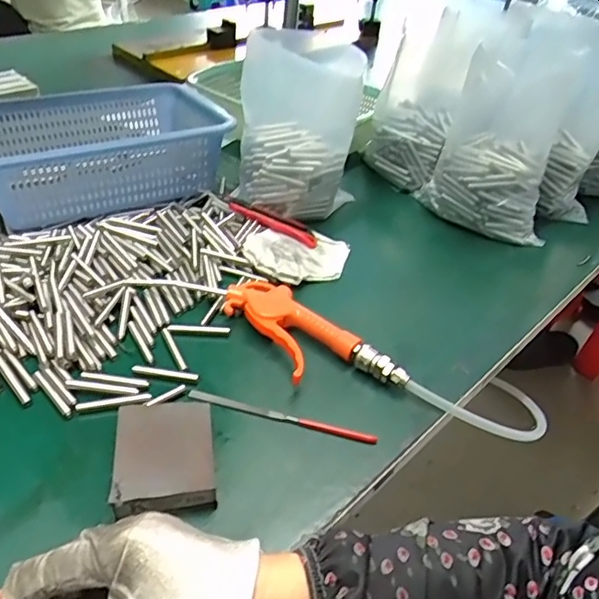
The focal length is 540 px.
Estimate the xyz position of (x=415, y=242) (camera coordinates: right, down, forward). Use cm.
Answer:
(16.3, -7.9, 75.7)

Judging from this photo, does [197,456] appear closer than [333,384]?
Yes

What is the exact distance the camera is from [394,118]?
0.743m

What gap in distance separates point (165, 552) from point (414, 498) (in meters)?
1.219

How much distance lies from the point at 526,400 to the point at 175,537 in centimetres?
45.3

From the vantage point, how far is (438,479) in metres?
1.390

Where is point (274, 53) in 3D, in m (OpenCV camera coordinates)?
(-0.028, -0.271, 0.596)

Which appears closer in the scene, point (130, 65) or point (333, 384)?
point (333, 384)

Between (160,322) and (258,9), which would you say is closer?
(160,322)

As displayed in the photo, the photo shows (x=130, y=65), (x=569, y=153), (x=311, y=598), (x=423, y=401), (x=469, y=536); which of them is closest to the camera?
(x=311, y=598)

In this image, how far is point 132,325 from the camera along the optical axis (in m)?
0.518

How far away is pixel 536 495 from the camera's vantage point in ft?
4.561

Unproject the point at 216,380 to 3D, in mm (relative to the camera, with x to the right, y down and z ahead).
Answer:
(-74, 72, 479)

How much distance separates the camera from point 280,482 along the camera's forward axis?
1.307 feet

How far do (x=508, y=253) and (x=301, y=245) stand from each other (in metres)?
0.277

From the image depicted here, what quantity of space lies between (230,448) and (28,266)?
0.968 feet

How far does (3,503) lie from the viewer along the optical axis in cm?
37.9

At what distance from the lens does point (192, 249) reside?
23.64 inches

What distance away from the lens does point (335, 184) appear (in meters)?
0.681

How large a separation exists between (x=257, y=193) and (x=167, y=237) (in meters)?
0.126

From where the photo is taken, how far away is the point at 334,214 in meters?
0.757

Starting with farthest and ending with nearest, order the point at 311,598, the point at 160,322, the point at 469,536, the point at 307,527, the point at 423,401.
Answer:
the point at 160,322, the point at 423,401, the point at 307,527, the point at 469,536, the point at 311,598

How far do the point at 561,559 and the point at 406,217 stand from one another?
55.7cm
